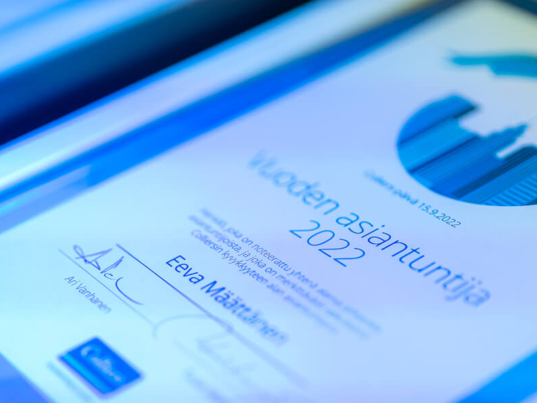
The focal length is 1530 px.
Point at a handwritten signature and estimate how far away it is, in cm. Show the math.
Position in the image: (105, 270)
Endpoints: (75, 244), (142, 304)
Size in the image = √((142 - 75)² + (304 - 244)²) = 90 px
Physical size ≈ 3.6 cm
Distance from the camera = focal length · physical size / size in the image = 1530 · 3.6 / 90 = 61.2 cm
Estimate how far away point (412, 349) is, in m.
0.580
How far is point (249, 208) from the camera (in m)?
0.643
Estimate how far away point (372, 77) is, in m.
0.710
